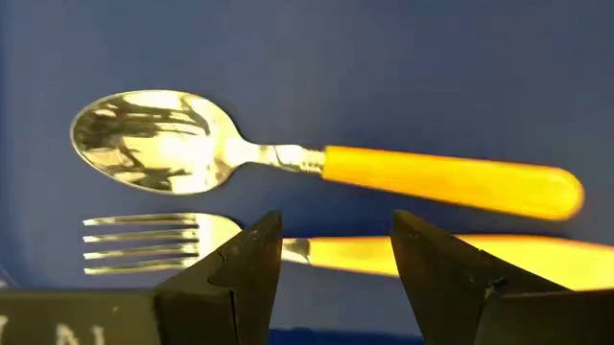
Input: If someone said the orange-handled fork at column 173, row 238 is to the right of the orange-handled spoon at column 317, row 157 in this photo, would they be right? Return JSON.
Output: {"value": "no"}
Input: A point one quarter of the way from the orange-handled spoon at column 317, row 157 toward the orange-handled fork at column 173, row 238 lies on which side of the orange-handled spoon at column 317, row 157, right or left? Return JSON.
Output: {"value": "left"}
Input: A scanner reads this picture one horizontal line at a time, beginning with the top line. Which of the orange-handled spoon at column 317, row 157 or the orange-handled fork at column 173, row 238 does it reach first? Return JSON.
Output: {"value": "the orange-handled spoon"}
